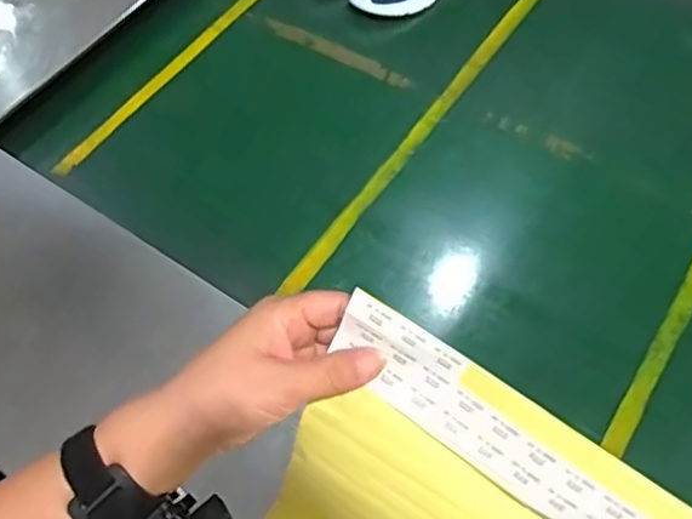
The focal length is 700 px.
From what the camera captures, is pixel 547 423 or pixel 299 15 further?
pixel 299 15

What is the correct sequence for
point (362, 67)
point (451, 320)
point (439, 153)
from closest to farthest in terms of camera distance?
point (451, 320), point (439, 153), point (362, 67)

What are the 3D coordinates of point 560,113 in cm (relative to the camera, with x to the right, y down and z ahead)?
(27.7, -19.0, 95.3)

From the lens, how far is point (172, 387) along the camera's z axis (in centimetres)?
34.8

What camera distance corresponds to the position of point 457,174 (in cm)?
86.1

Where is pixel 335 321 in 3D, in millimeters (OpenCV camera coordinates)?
(-6, 33, 369)

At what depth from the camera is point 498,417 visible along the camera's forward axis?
13.47 inches

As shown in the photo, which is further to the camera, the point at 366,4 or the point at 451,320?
the point at 366,4

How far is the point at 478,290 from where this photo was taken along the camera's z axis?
764 mm

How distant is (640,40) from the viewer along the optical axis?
116.6cm

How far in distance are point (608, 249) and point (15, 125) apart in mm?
748

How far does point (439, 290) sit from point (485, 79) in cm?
33.8

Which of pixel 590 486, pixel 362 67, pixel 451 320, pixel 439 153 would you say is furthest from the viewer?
pixel 362 67

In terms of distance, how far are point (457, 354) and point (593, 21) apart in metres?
1.00

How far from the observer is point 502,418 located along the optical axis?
13.46 inches

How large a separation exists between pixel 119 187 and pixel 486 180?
1.486 feet

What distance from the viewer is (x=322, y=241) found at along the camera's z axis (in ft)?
2.66

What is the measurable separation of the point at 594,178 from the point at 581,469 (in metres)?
0.59

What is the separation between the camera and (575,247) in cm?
80.9

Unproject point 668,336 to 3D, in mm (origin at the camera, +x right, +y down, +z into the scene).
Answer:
(327, 80, 748)

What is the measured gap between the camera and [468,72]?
0.96 m

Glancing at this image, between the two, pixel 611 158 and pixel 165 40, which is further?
pixel 165 40

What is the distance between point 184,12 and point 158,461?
2.824 feet
